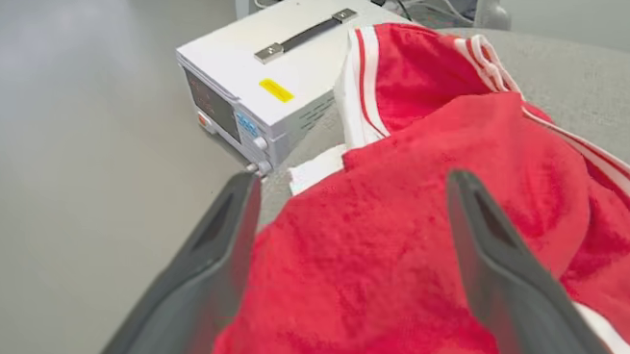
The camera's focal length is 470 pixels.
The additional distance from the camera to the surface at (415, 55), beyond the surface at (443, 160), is 7.7 centimetres.
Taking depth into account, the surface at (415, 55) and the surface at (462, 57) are 3.2 centimetres apart.
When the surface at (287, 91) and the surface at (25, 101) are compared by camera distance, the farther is the surface at (25, 101).
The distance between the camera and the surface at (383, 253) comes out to 21.3 centimetres.
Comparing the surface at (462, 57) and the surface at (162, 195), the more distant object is the surface at (162, 195).
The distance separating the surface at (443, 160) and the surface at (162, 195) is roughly 65.9 centimetres.
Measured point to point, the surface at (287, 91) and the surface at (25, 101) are 65.6 centimetres apart.
